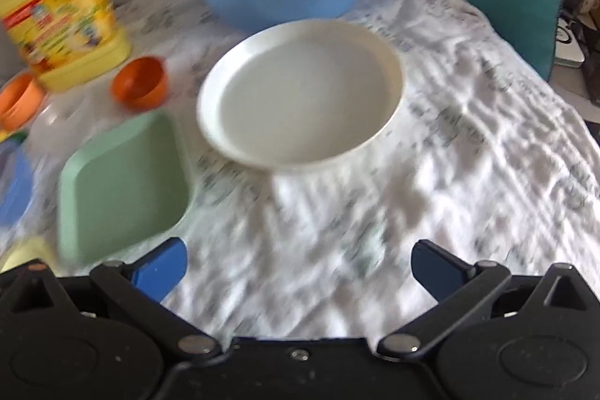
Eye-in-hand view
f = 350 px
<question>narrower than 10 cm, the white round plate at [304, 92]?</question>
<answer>nope</answer>
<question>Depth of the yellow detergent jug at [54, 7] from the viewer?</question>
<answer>32 cm</answer>
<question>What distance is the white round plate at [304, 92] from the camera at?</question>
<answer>32 cm</answer>
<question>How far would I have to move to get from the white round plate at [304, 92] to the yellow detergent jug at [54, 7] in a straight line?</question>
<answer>32 cm</answer>
